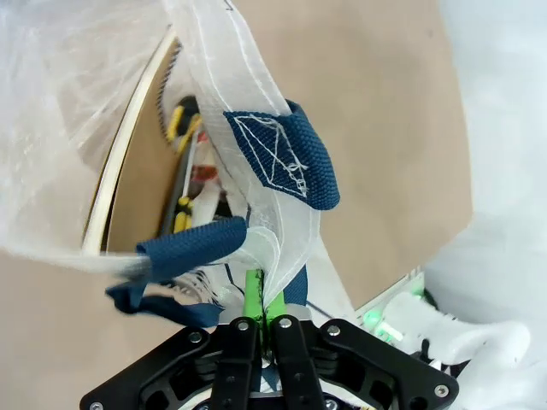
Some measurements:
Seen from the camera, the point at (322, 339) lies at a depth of 10.1 centimeters.
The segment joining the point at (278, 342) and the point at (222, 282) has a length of 5.3 centimeters.
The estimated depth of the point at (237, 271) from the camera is 14.0 centimeters.
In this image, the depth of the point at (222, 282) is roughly 14.1 centimeters.
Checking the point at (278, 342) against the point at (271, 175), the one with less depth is the point at (278, 342).
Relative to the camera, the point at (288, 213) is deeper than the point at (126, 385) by 5.1 centimeters.
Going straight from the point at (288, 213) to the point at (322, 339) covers 5.3 centimeters.
